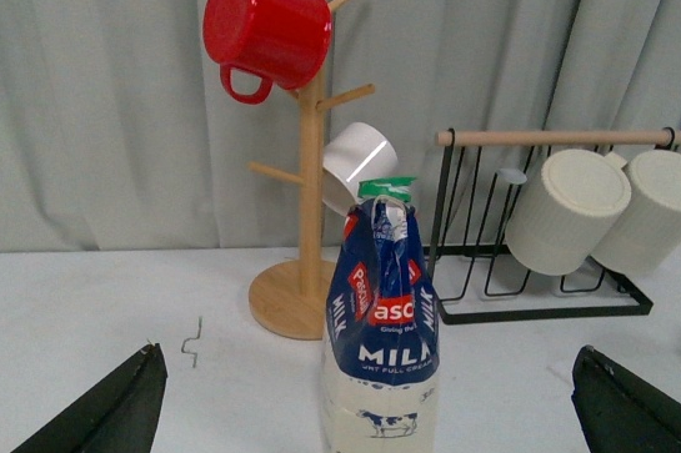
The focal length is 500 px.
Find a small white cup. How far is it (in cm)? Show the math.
Pixel: (566, 209)
Opposite edges: (522, 264), (608, 155)
Span in pixels = √((608 - 522)² + (264 - 155)²) = 139 px
Real span ≈ 12.2 cm
Distance = focal length × real span / span in pixels = 500 × 12.2 / 139 = 43.9 cm
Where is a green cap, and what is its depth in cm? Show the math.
Pixel: (391, 186)
Opposite edges: (359, 189), (409, 189)
Span in pixels = 409 - 359 = 50 px
Real span ≈ 2.8 cm
Distance = focal length × real span / span in pixels = 500 × 2.8 / 50 = 28.0 cm
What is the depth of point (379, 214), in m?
0.263
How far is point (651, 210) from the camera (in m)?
0.420
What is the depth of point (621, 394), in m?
0.084
